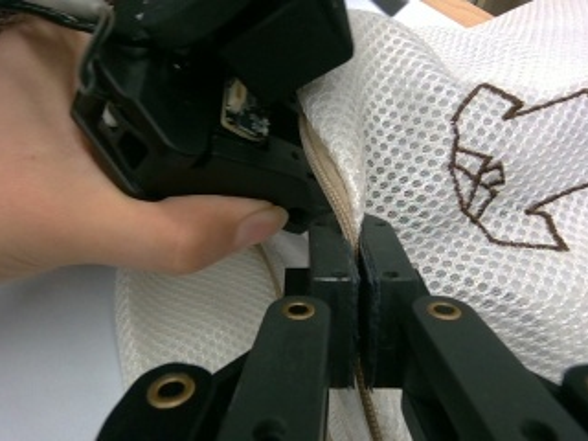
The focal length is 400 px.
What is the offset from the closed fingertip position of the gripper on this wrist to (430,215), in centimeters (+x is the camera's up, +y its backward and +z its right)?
(0.8, -3.0, 3.6)

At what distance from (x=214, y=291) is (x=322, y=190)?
8.3 centimetres

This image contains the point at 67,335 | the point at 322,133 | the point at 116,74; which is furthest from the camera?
the point at 67,335

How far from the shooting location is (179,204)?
0.321 ft

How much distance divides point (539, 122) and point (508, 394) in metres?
0.126

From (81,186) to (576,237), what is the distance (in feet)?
0.544

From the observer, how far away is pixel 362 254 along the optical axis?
0.354ft

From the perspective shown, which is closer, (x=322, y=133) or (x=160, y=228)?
(x=160, y=228)

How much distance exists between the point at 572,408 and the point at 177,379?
66 millimetres

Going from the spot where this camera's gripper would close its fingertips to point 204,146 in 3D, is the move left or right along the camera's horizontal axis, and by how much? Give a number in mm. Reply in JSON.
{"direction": "left", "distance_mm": 34}

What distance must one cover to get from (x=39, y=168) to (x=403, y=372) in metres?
0.097

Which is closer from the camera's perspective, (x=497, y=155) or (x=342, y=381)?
(x=342, y=381)

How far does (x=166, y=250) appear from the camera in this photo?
9.6 cm

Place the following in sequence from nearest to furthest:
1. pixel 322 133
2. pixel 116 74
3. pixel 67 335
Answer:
1. pixel 116 74
2. pixel 322 133
3. pixel 67 335

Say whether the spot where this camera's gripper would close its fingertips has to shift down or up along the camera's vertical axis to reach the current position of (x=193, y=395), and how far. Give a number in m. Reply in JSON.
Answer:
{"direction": "down", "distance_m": 0.022}

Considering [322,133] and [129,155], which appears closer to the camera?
[129,155]

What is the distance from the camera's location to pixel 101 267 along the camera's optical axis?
0.191 m

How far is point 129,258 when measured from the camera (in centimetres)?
9.8

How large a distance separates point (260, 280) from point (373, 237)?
8.2cm

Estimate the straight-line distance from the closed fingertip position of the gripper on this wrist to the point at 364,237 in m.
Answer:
0.008

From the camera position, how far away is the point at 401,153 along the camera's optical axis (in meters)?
0.140

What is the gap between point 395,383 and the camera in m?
0.095

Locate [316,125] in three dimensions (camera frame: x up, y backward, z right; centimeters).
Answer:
(3.0, -12.7, 0.7)

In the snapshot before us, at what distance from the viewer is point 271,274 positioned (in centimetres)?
18.3

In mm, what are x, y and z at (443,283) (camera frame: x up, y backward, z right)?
(-22, -136, 52)

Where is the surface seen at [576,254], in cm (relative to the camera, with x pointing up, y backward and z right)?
(-1.3, -14.4, 10.5)

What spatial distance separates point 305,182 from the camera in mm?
117
